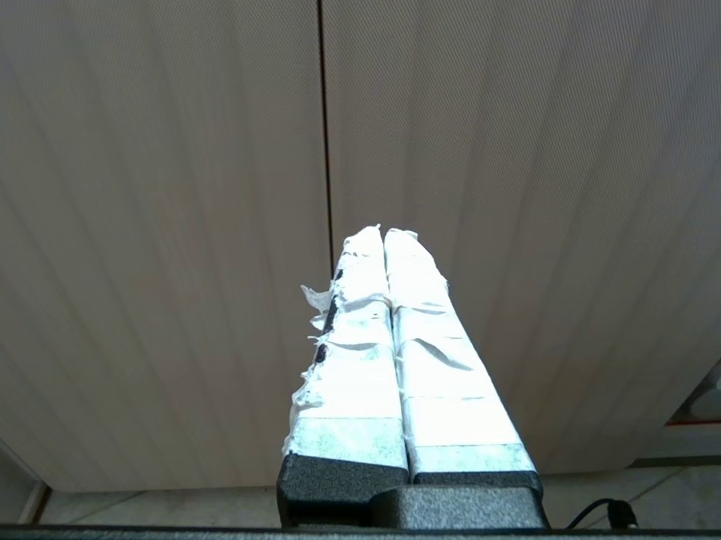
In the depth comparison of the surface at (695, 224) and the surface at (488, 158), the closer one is the surface at (488, 158).
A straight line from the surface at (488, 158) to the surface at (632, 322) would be 25.9 centimetres long.
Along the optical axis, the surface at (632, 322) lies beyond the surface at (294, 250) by 9.1 centimetres.
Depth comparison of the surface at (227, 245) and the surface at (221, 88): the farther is the surface at (227, 245).
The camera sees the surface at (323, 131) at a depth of 32.6 centimetres.
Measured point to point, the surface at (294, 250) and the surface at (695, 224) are 32.7 centimetres apart.
